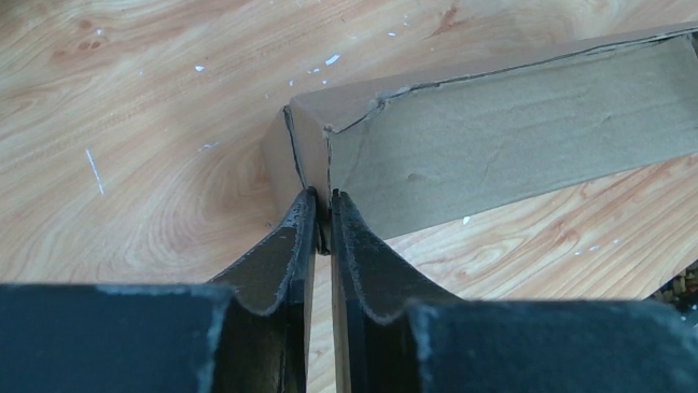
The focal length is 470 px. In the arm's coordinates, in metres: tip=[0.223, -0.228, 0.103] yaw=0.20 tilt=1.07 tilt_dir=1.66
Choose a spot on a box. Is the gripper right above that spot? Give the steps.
Box: pixel (445, 142)
Going straight down, the gripper lands at: (289, 209)
Offset right in the picture ~ 0.043 m
Offset up in the picture ~ 0.021 m
Picture right, in the arm's axes = (cos(yaw), sin(yaw)) = (cos(0.20), sin(0.20)) = (0.980, 0.199)
Picture up, in the arm's axes = (-sin(yaw), cos(yaw)) = (-0.199, 0.980)
Move = offset right * picture right + offset up * picture up = 0.043 * (0.980, 0.199) + 0.021 * (-0.199, 0.980) = (0.038, 0.029) m
Goal = tip + move = (0.223, -0.228) + (0.038, 0.029) = (0.261, -0.199) m
Length of the move = sqrt(0.038**2 + 0.029**2) = 0.048 m
Lined up (within 0.02 m)? 0.048 >= 0.02, so no
